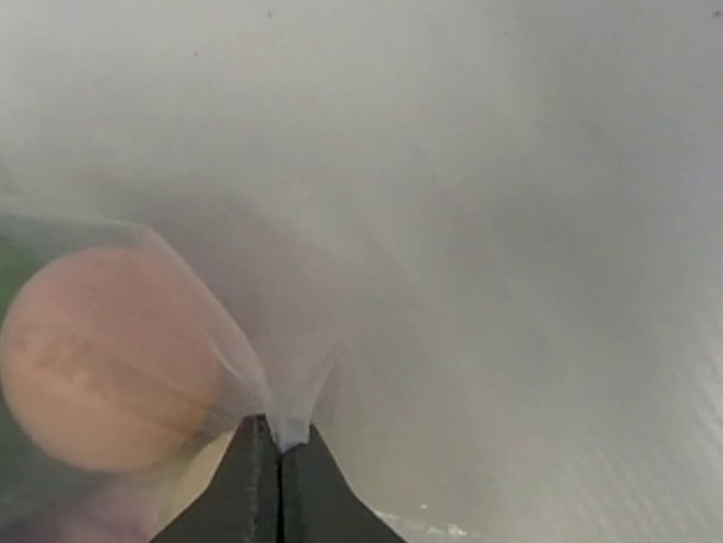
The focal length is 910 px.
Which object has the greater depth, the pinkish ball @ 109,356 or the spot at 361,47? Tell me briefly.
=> The spot at 361,47 lies farther out.
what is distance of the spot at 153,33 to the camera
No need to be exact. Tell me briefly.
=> Roughly 217 millimeters.
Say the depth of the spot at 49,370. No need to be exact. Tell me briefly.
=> Its depth is about 169 millimeters.
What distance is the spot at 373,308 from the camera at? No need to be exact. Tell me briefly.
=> Approximately 204 millimeters.
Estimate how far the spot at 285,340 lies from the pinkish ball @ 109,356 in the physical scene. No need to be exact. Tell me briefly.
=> I get 50 millimeters.
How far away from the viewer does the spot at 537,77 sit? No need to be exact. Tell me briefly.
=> 190 millimeters.
